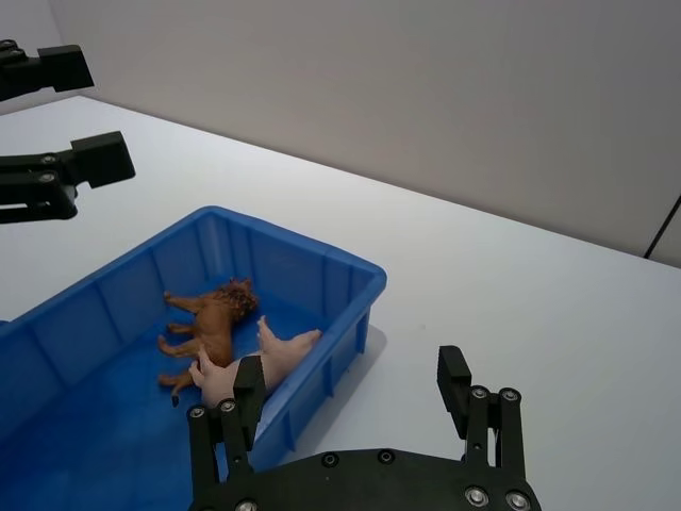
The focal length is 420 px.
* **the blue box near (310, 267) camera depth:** 33.5 centimeters.
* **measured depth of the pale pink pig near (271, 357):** 28.5 centimeters.
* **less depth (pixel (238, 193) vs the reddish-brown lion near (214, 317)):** The reddish-brown lion near (214, 317).
